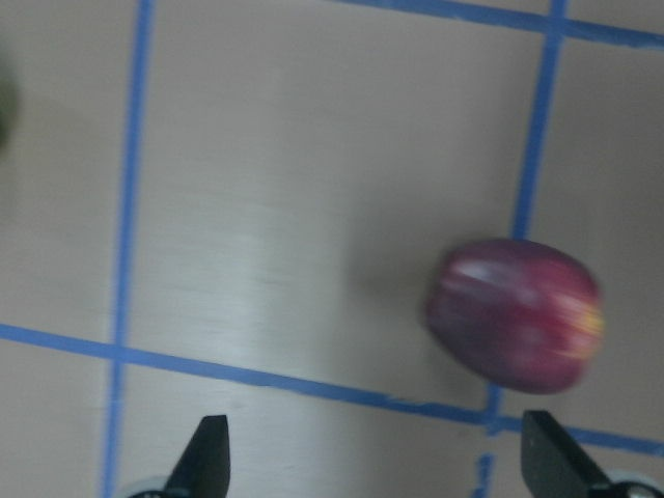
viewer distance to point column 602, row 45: 28.8 cm
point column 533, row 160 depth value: 29.7 cm
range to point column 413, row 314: 31.3 cm
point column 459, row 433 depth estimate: 31.8 cm
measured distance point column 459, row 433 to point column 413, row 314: 8.5 cm
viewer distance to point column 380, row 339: 31.6 cm
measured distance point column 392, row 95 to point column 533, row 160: 9.6 cm
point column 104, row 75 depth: 31.4 cm
